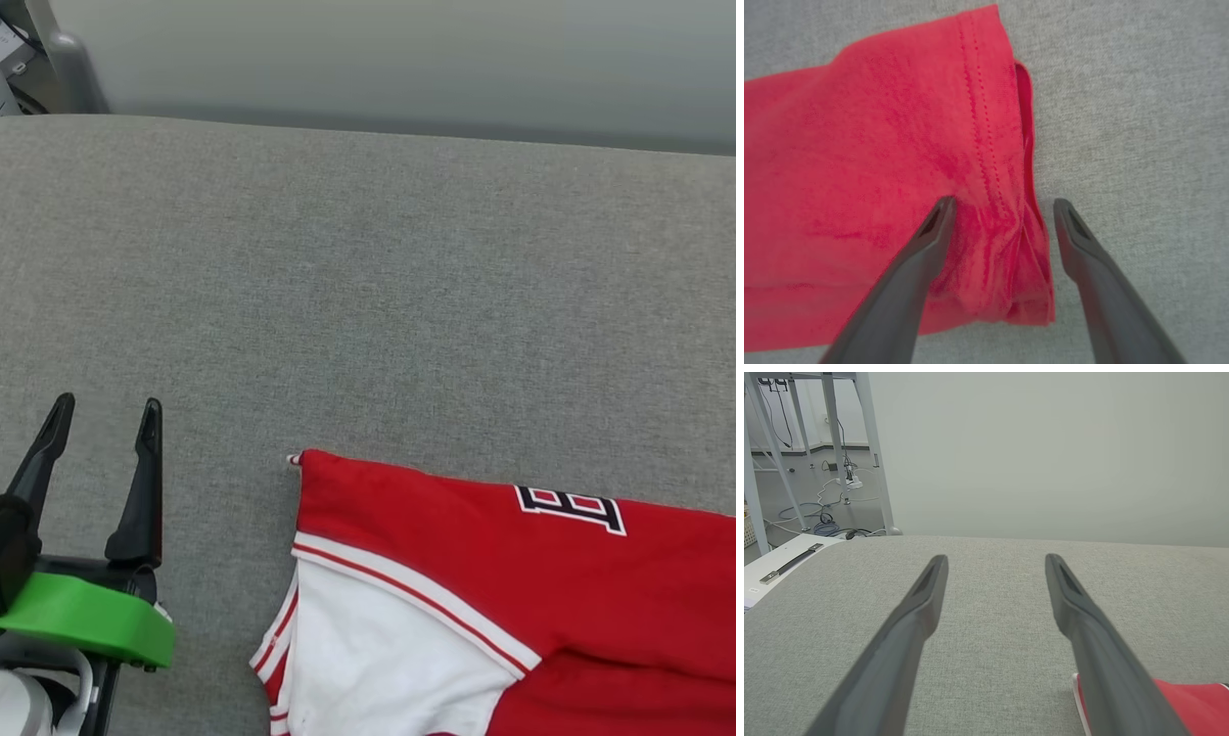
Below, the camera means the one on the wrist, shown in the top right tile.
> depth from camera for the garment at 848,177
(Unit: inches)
Depth: 4.4 in.
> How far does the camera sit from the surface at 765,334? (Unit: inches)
Somewhere near 5.2 in.
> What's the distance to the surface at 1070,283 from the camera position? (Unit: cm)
About 11.1 cm from the camera.
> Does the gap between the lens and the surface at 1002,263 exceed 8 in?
No.
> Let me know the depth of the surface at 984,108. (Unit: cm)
9.2 cm or so.
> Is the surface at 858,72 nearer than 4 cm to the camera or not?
No.
